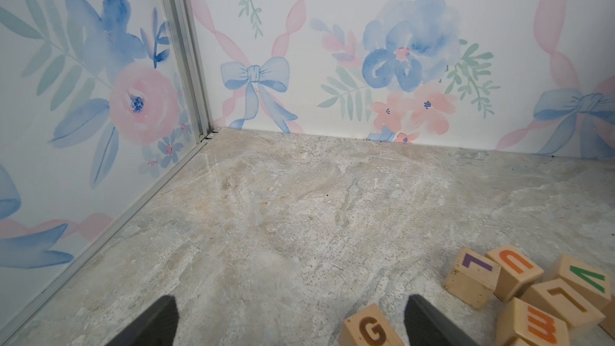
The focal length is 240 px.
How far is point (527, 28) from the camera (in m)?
0.36
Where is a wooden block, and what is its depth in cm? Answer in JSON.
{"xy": [372, 344], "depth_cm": 16.0}
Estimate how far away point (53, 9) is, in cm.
26.0
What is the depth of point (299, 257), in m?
0.25
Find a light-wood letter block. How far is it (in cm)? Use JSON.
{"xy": [472, 279], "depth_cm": 19.4}
